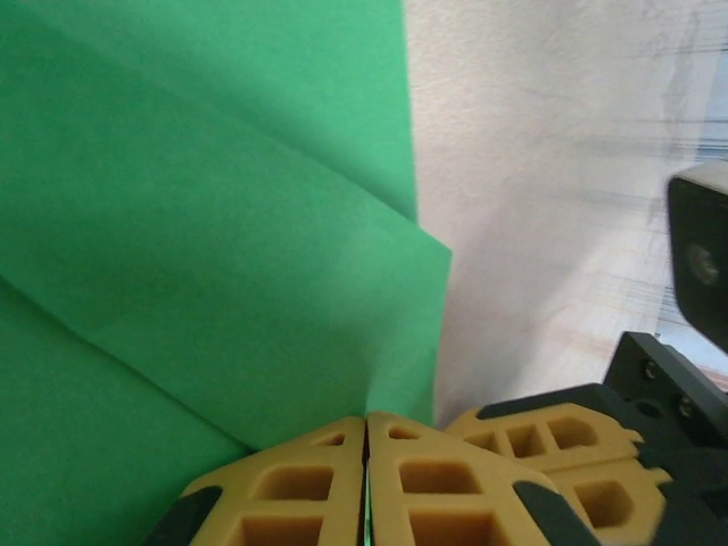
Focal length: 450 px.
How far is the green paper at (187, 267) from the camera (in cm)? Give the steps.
True span ≈ 3.5 cm
Edges: (133, 367), (262, 133)
Span in pixels = √((262 - 133)² + (367 - 133)²) = 267 px
Depth = focal length × true span / span in pixels = 450 × 3.5 / 267 = 5.9 cm
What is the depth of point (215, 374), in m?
0.064
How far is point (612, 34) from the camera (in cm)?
17.4
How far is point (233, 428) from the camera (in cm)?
6.9
